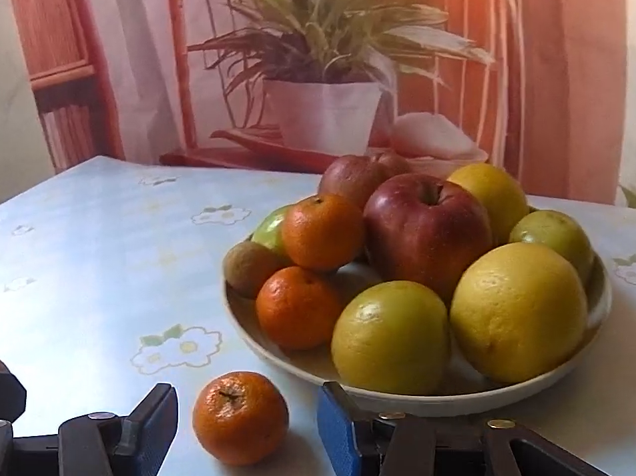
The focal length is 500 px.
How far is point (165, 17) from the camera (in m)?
0.566
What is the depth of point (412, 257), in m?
0.205
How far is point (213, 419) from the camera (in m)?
0.171
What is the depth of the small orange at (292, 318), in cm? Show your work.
True size ≈ 3.6 cm
Opposite edges: (281, 347), (312, 271)
Size in pixels = √((312 − 281)² + (347 − 271)²) = 82 px
Distance from the camera = focal length × true size / size in pixels = 500 × 3.6 / 82 = 22.0 cm
